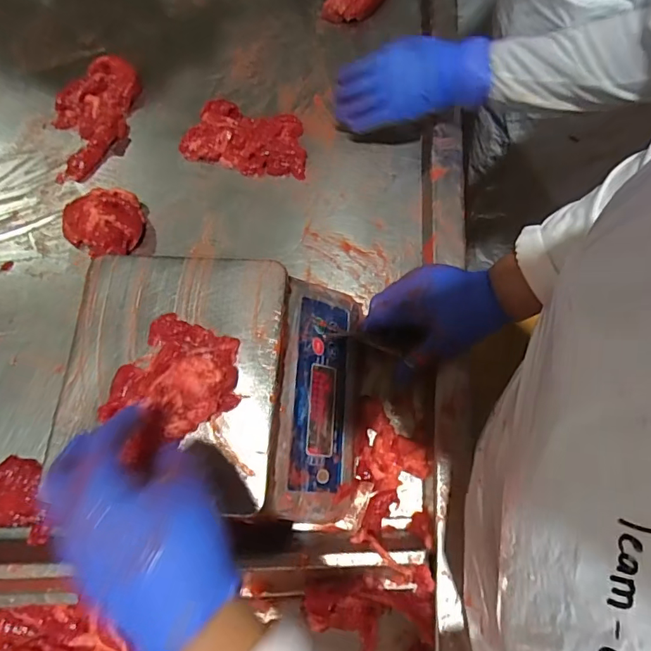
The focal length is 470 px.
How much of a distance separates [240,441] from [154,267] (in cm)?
18.5

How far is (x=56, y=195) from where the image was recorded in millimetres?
636

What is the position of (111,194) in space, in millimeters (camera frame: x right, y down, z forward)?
(-268, -164, 592)

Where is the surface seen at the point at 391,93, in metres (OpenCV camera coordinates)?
(0.076, -0.268, 0.546)

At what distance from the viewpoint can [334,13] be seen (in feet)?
2.250

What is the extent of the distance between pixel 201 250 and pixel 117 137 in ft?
0.717

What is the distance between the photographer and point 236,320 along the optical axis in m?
0.425

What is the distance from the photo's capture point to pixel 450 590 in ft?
1.401

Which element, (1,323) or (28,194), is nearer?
(1,323)

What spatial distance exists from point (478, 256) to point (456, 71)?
539mm

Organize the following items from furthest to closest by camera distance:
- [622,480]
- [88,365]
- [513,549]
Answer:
[88,365] > [513,549] > [622,480]

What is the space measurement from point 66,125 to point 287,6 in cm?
37.6

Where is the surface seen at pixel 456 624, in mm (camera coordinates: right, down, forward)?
(116, 264, 417)

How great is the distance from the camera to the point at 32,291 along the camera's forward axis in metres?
0.593

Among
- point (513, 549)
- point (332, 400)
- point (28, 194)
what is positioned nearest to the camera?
point (513, 549)

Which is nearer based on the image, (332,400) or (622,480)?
(622,480)

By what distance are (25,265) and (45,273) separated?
0.030m

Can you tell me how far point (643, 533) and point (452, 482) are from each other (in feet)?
0.952

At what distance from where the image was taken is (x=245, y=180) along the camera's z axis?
620 mm

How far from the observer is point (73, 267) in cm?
59.8

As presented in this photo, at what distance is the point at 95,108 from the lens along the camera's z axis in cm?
66.2

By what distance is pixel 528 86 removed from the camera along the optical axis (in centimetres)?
48.6

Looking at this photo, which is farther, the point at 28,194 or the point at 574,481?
the point at 28,194
